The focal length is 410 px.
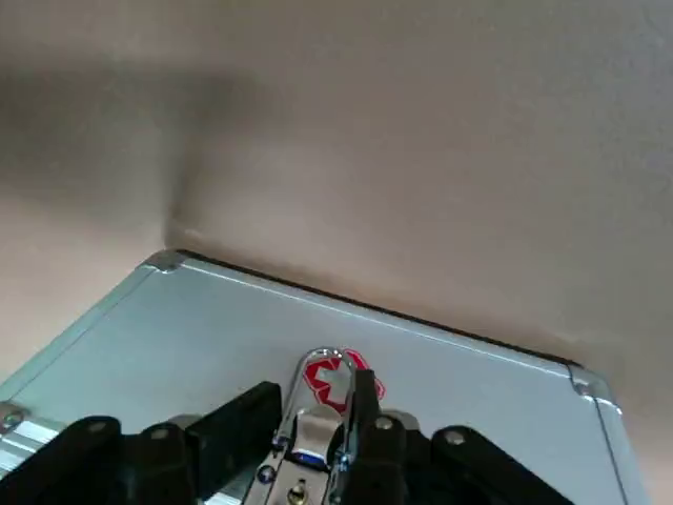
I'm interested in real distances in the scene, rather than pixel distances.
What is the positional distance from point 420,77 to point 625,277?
11.9 cm

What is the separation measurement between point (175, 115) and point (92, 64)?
44mm

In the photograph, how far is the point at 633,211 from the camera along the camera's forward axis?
6.12 inches

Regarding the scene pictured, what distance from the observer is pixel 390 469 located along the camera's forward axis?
0.271 ft

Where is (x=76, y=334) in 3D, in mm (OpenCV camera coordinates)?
(-112, 32, 173)

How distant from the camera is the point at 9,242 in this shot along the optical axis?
0.899 ft

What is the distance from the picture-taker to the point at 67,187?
23.1 cm

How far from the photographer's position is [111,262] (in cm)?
25.6

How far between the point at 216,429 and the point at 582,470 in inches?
5.39

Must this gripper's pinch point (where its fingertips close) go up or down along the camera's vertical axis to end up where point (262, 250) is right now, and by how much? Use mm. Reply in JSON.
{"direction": "up", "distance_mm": 55}

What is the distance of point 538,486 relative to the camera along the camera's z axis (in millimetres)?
84

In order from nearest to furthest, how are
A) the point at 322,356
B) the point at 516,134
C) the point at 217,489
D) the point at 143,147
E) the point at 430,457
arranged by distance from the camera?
the point at 217,489 → the point at 430,457 → the point at 516,134 → the point at 322,356 → the point at 143,147

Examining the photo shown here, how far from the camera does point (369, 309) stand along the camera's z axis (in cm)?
21.0

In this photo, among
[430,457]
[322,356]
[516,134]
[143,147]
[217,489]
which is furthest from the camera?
[143,147]

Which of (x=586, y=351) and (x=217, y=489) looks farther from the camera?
(x=586, y=351)

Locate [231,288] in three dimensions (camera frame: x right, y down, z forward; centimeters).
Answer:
(-5.5, 1.6, 20.9)

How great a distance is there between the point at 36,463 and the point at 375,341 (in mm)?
133

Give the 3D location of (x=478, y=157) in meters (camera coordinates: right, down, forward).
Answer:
(0.055, -0.040, 0.160)

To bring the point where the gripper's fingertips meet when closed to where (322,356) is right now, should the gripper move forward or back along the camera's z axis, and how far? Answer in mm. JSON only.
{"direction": "forward", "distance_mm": 20}

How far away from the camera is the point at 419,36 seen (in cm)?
14.3

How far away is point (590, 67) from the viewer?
13.5cm

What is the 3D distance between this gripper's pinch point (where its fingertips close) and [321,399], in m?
0.005

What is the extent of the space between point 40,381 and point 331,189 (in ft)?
0.454

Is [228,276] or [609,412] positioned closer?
[609,412]

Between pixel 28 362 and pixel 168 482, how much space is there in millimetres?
117

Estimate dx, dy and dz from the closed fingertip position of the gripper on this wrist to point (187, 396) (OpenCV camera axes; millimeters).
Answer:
(-50, 2, 0)

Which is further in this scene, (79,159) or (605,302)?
(79,159)
